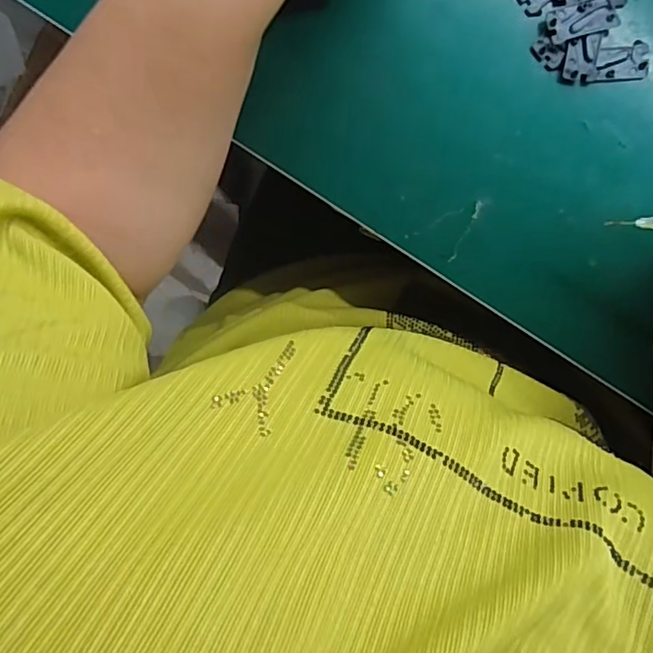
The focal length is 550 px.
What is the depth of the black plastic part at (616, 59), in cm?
28.6
